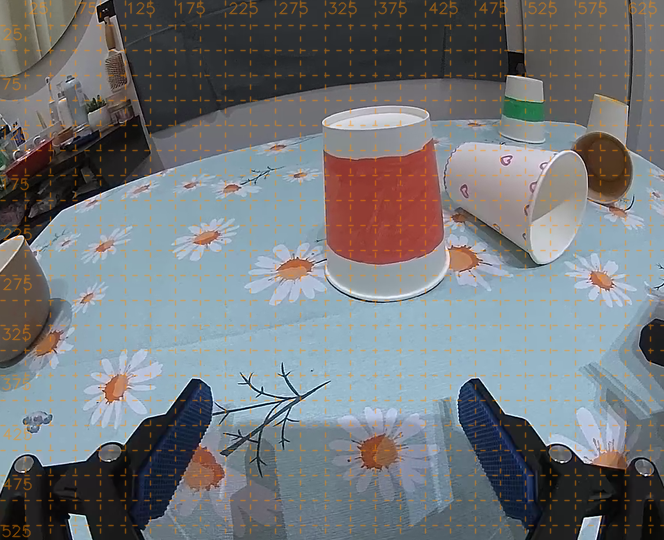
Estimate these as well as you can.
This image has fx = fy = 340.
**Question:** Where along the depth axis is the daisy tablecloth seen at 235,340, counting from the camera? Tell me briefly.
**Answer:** Around 173mm.

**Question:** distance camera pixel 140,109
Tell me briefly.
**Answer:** Estimated at 827mm.

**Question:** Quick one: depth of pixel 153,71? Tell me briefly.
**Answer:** The depth is 764mm.

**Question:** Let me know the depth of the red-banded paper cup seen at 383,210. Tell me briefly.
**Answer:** It's about 156mm away.

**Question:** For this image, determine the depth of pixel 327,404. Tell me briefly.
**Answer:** 138mm, roughly.

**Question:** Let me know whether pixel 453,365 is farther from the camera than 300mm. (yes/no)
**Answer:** no

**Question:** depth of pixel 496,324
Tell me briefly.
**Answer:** It's 160mm away.

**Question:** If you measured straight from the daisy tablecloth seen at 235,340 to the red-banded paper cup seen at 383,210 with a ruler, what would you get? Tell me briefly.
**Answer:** roughly 101mm

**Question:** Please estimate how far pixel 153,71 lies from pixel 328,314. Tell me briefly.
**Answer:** Roughly 982mm.

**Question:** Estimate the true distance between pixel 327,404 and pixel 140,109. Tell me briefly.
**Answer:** They're about 1050mm apart.

